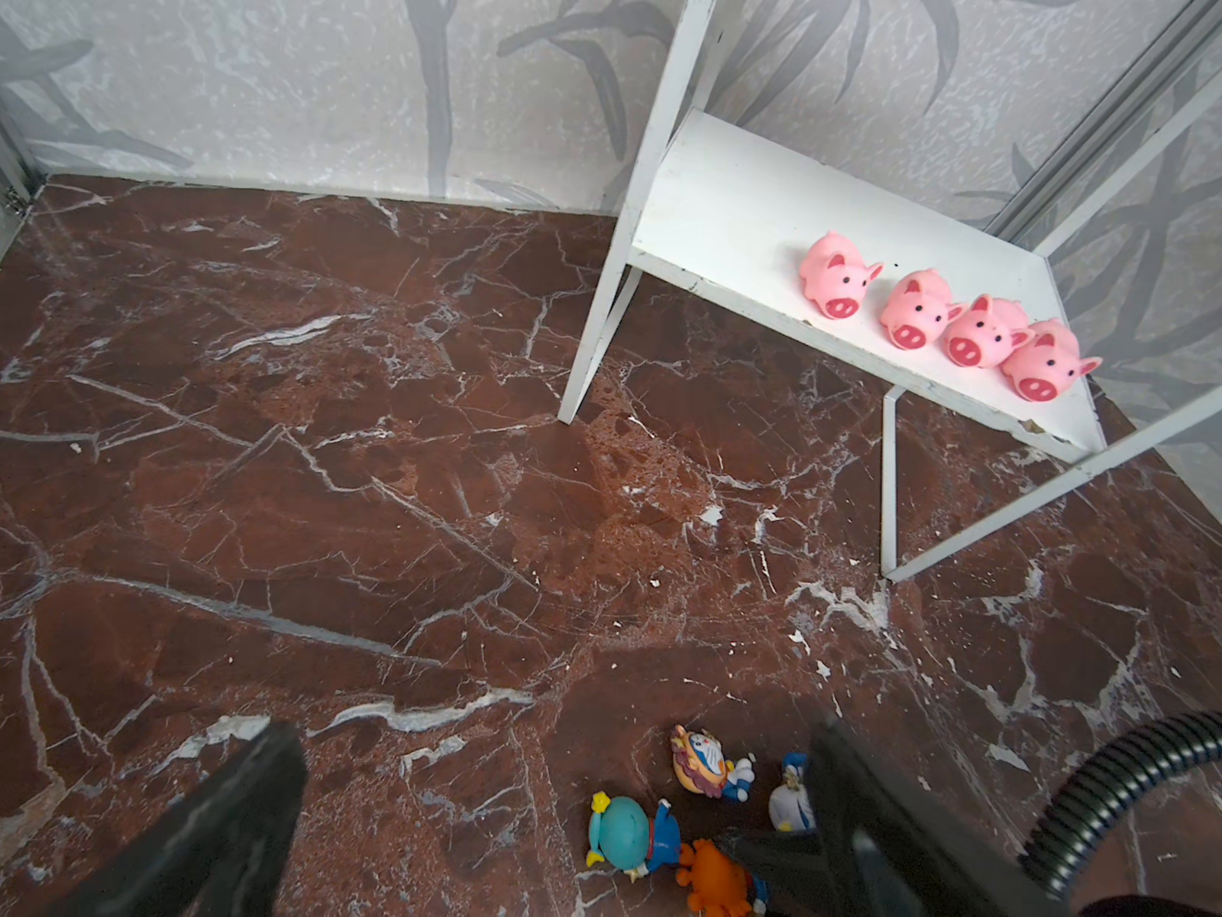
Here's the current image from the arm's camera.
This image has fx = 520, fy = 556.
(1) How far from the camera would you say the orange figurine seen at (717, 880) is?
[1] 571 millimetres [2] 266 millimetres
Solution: [2]
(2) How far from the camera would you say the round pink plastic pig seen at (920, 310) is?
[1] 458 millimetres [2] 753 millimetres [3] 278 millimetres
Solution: [3]
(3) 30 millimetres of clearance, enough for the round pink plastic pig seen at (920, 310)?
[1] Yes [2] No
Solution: [2]
